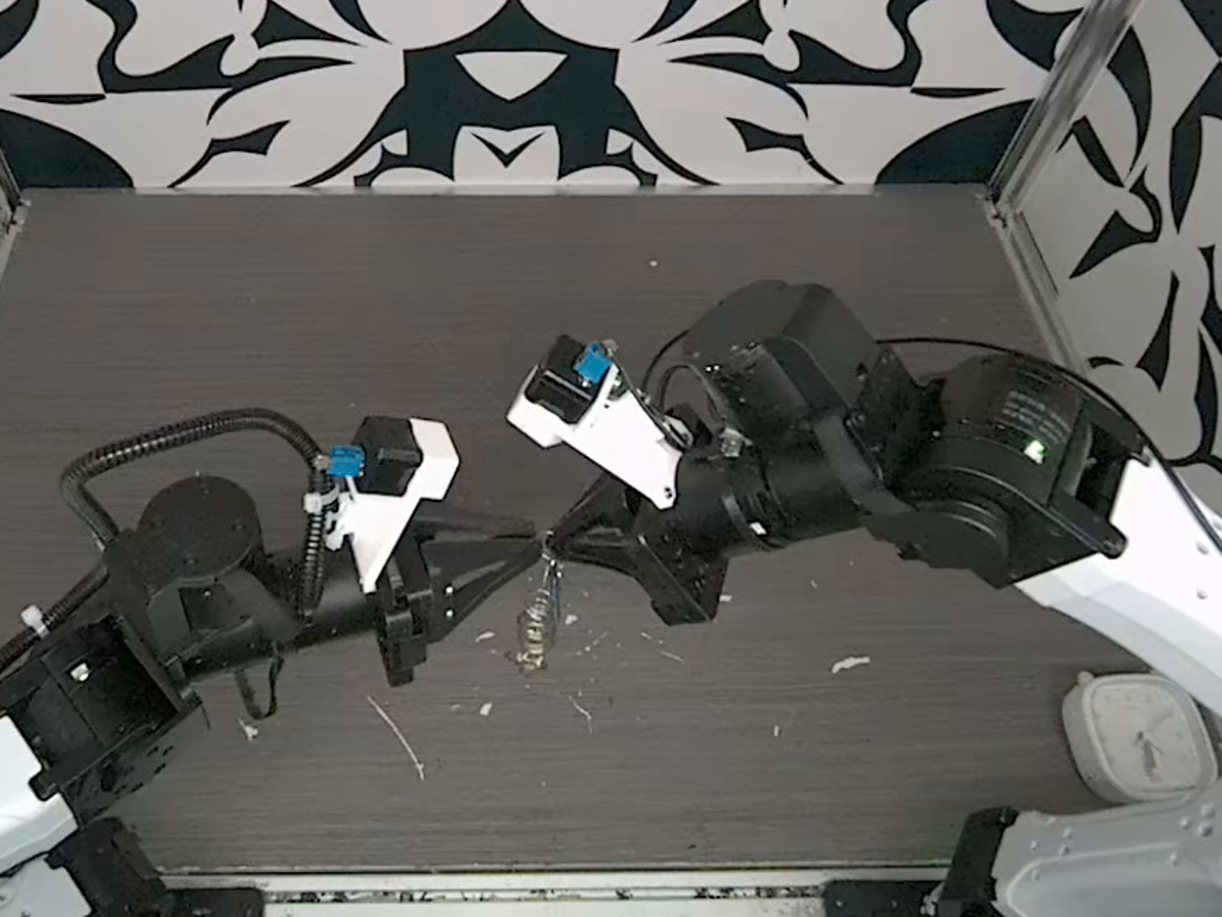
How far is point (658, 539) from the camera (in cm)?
51.2
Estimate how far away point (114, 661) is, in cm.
53.1
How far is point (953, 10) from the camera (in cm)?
109.5
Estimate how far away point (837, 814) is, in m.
0.811
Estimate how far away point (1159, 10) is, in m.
1.022
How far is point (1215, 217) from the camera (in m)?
0.969
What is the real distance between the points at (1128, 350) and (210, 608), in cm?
97.0
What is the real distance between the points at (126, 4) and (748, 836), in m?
0.952
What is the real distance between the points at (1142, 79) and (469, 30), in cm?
66.8
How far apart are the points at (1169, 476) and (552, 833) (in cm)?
55.3
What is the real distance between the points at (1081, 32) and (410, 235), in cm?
74.0
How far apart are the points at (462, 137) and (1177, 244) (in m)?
0.717
